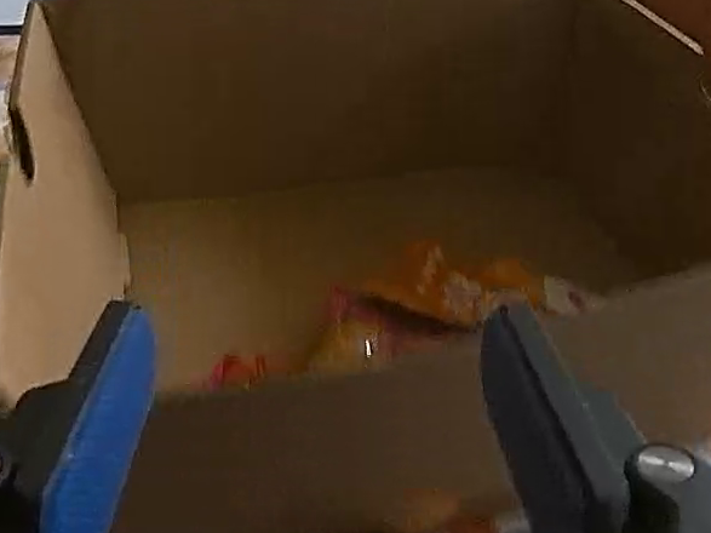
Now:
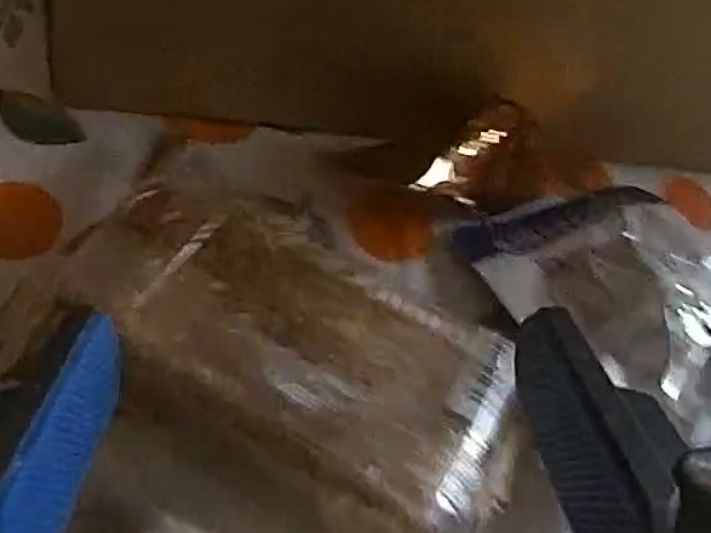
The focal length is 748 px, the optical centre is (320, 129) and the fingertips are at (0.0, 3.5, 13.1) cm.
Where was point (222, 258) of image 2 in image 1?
out of view
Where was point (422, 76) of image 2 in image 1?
out of view
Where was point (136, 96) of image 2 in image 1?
out of view
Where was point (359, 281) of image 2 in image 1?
out of view
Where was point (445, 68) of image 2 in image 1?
[357, 518]
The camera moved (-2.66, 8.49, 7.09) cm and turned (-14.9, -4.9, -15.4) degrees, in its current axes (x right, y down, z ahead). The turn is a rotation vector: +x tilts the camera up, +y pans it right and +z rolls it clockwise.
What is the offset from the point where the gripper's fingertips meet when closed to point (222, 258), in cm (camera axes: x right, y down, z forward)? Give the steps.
Match in image 1: out of view, so can't triangulate
Depth by eye ≈ 13.6 cm
Right of the camera = (x − centre x) × depth / focal length = (222 − 320) × 13.6 / 748 = -1.8 cm
Down from the camera = (y − centre y) × depth / focal length = (258 − 129) × 13.6 / 748 = 2.3 cm
From the fingertips = (right, down, depth) − fingertips = (-1.8, 2.3, 13.6) − (0.0, 3.5, 13.1) = (-1.8, -1.2, 0.5) cm
Between the fingers? maybe
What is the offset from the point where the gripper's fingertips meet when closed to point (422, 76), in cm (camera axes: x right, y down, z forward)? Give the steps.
Match in image 1: out of view, so can't triangulate
Depth by eye ≈ 17.2 cm
Right of the camera = (x − centre x) × depth / focal length = (422 − 320) × 17.2 / 748 = 2.3 cm
Down from the camera = (y − centre y) × depth / focal length = (76 − 129) × 17.2 / 748 = -1.2 cm
From the fingertips = (right, down, depth) − fingertips = (2.3, -1.2, 17.2) − (0.0, 3.5, 13.1) = (2.3, -4.7, 4.1) cm
Between the fingers? no
